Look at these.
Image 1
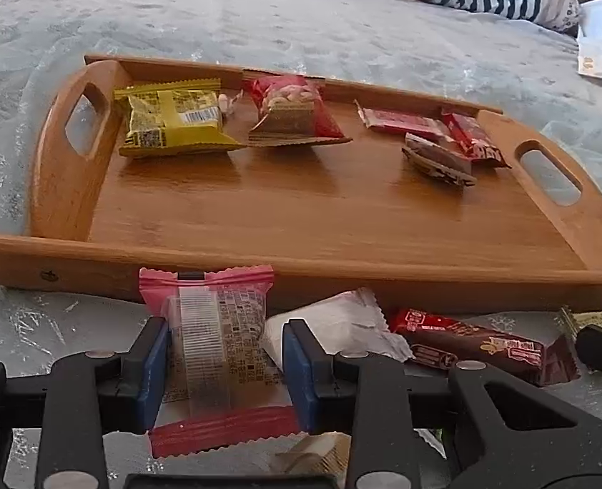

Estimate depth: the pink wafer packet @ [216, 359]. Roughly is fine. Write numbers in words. Six inches
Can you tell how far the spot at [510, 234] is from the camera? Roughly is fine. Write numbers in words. Thirteen inches
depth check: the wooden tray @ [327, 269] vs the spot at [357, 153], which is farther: The spot at [357, 153]
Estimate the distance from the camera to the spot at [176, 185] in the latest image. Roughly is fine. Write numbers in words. Twelve inches
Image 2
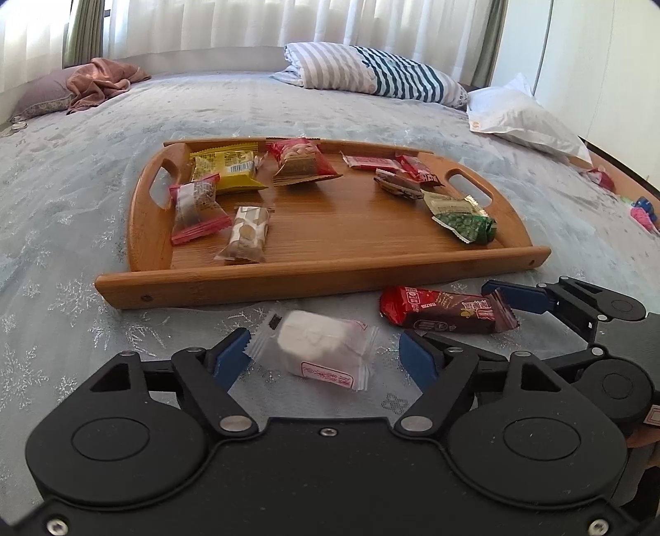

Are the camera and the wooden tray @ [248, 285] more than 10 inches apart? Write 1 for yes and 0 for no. 0
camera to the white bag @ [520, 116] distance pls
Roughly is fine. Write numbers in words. Thirty-four inches
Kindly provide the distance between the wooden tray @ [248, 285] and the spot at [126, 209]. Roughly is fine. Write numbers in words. Six inches
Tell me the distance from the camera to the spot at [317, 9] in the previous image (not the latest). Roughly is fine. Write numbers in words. Thirty-three inches
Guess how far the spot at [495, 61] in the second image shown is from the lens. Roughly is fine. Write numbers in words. Fifty-six inches
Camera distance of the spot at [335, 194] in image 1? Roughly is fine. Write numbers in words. Thirteen inches
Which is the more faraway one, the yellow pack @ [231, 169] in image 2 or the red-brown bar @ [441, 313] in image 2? The yellow pack
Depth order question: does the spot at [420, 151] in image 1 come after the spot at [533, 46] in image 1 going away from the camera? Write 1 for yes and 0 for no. 0
